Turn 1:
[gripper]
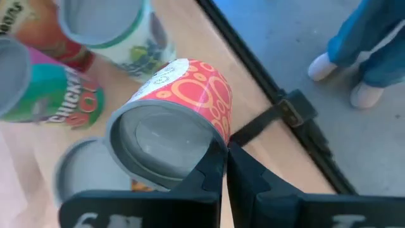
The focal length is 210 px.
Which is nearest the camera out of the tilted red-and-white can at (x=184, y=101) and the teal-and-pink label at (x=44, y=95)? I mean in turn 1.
the tilted red-and-white can

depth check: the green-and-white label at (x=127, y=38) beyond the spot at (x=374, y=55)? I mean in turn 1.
nope

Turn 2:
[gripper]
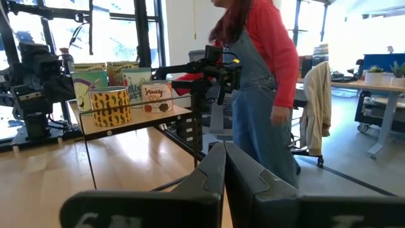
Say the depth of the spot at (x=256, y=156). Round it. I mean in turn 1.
about 33 cm

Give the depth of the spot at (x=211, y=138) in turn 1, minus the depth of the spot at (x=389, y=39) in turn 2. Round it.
-300 cm

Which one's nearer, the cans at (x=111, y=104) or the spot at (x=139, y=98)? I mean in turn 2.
the cans at (x=111, y=104)

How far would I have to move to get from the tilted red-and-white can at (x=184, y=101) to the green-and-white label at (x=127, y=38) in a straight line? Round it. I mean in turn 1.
about 9 cm

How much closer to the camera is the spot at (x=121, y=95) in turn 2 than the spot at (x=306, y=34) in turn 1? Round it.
81 cm

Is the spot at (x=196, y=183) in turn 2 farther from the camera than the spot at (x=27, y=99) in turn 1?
nope

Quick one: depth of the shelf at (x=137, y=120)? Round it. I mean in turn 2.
about 38 cm

